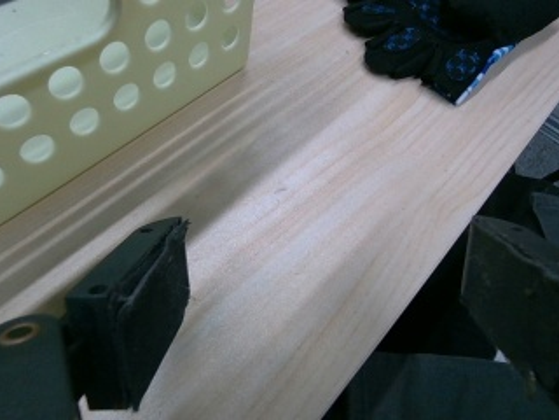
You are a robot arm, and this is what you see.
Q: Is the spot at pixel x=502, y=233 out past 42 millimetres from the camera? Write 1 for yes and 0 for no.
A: 1
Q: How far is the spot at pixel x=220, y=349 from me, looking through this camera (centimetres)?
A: 11.0 centimetres
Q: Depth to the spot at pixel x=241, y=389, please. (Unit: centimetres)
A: 10.5 centimetres
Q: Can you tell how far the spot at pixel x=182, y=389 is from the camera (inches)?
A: 4.1 inches
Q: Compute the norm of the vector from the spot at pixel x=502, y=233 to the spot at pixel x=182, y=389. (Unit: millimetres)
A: 90 millimetres
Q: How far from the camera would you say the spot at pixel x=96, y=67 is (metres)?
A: 0.105 metres
